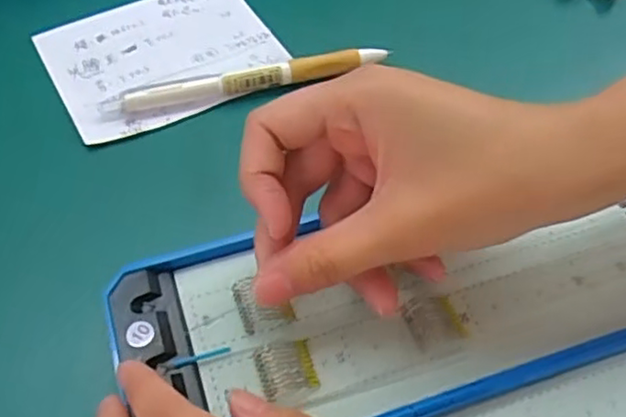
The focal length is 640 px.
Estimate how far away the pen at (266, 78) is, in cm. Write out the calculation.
Edge pixels: (116, 108), (388, 56)
True size across the line of sight ≈ 14.0 cm
Size in pixels = √((388 − 116)² + (108 − 56)²) = 277 px
Depth = focal length × true size ÷ size in pixels = 640 × 14.0 ÷ 277 = 32.3 cm
